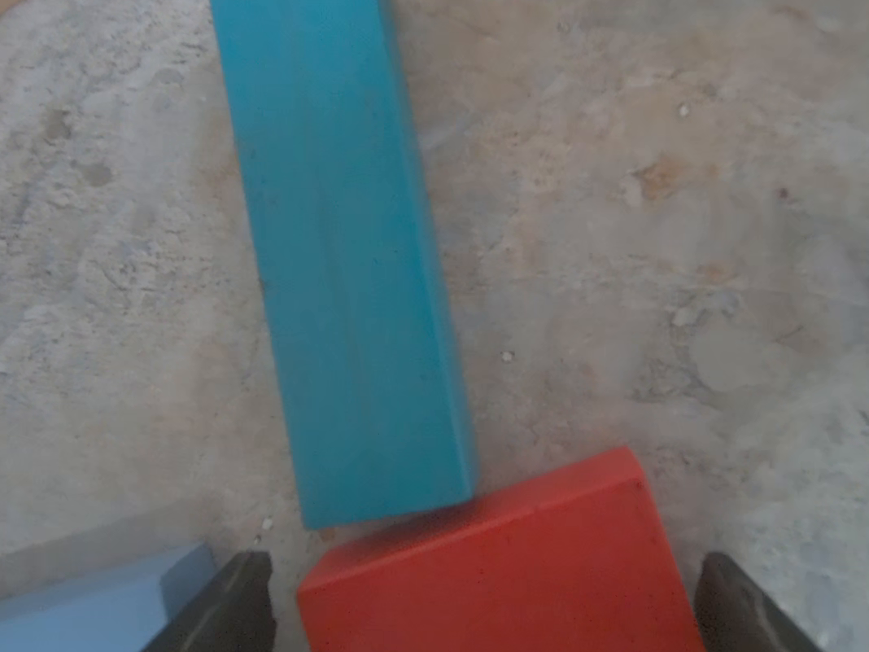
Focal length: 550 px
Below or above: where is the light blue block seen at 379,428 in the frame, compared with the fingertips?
above
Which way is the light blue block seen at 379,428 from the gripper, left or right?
left
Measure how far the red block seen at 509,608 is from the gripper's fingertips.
~12 mm
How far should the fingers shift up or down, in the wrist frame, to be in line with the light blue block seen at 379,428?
up: 25 mm
